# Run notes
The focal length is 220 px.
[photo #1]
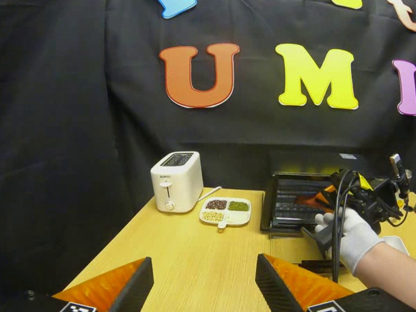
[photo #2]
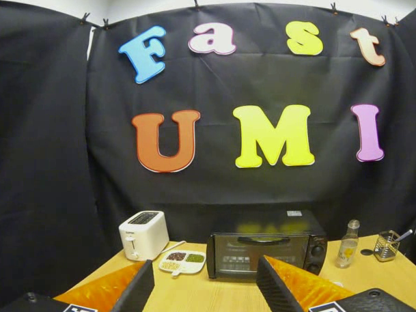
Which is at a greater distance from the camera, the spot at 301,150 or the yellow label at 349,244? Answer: spot at 301,150
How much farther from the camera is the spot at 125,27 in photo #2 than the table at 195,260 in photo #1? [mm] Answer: 467
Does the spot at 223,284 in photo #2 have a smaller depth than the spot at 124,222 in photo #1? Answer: Yes.
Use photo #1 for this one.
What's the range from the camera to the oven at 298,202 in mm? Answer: 573
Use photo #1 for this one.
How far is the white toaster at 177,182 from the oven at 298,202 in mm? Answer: 351
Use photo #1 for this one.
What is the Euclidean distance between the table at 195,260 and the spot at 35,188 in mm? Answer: 569
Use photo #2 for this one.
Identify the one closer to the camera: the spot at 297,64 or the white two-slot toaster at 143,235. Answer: white two-slot toaster at 143,235
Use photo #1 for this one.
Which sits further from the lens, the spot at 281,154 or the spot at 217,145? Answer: spot at 217,145
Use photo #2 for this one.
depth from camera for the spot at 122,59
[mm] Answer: 921
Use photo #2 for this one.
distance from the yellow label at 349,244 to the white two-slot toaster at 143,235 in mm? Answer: 643
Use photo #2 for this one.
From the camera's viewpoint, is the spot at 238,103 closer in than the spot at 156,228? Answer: No.
